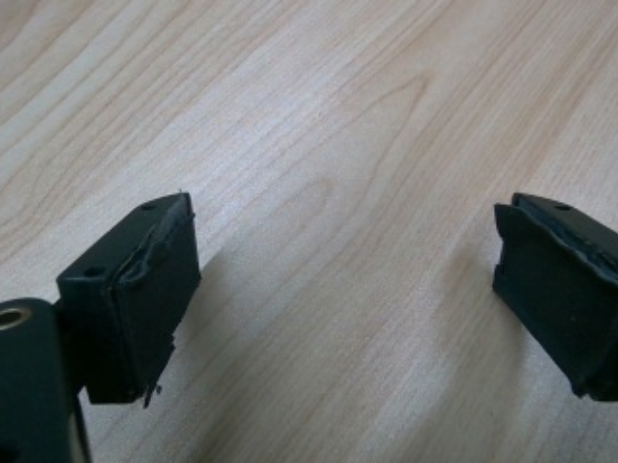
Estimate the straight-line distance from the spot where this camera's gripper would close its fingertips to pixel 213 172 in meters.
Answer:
0.043

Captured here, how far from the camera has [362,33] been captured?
0.137m

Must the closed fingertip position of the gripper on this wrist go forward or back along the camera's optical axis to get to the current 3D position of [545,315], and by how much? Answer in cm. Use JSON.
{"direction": "back", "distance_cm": 3.2}

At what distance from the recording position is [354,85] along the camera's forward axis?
0.420 ft

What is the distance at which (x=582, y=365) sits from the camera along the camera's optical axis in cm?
7.1

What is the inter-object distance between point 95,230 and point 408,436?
0.090 metres

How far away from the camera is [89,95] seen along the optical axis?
0.128m

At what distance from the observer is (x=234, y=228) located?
109 mm

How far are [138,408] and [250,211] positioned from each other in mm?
52

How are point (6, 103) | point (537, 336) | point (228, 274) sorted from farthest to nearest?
1. point (6, 103)
2. point (228, 274)
3. point (537, 336)

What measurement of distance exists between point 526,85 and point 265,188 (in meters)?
0.087

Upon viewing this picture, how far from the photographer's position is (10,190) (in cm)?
11.4

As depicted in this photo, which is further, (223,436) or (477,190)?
(477,190)

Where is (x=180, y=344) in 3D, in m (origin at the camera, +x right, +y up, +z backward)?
(-0.029, -0.026, -0.096)

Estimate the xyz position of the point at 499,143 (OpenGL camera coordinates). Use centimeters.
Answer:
(5.5, 2.5, -11.8)

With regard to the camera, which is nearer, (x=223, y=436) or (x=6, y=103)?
(x=223, y=436)

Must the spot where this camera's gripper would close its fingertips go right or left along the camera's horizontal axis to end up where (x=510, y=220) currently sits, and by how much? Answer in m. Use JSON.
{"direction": "right", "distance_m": 0.030}

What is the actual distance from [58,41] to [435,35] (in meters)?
0.124

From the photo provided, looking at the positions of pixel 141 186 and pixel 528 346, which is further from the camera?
pixel 141 186

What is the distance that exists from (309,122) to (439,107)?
39mm

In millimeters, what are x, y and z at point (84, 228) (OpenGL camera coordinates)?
(-58, 1, -109)

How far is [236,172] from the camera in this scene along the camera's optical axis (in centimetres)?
11.6

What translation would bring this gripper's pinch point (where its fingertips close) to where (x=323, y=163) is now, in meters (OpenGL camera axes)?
(-0.009, 0.021, -0.005)

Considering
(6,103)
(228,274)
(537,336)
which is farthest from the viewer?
(6,103)

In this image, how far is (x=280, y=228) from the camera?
108 millimetres

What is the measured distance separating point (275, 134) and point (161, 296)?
0.203 ft

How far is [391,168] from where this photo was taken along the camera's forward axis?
0.115 m
